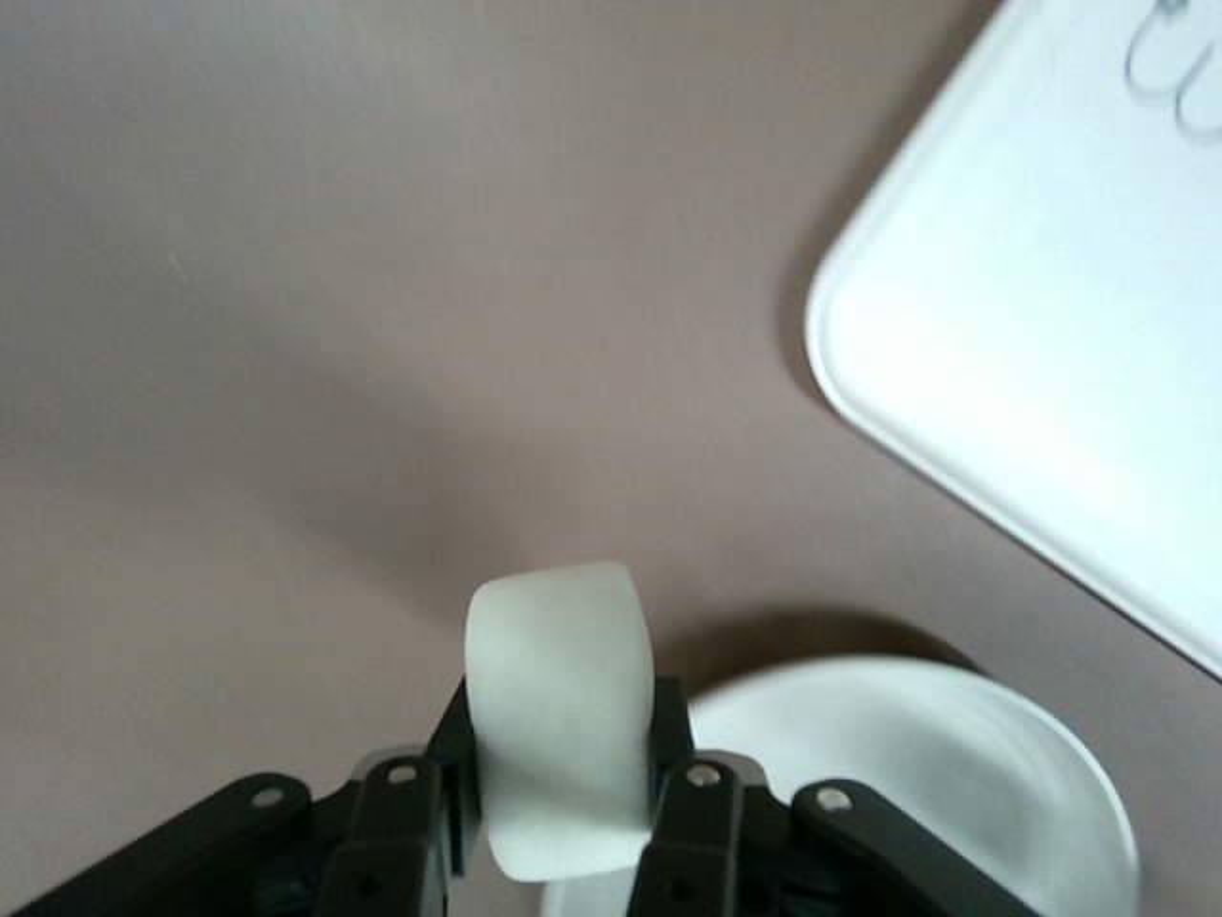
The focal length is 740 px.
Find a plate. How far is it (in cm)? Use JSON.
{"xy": [917, 786], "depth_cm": 24.9}
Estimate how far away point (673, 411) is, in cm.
21.9
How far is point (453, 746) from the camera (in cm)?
13.0
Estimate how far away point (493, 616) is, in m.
0.143
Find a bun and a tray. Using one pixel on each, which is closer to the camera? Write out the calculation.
Bun: at (558, 717), depth ≈ 13.3 cm
Tray: at (1070, 344), depth ≈ 21.3 cm
Depths: 13.3 < 21.3
Closer to the camera: bun
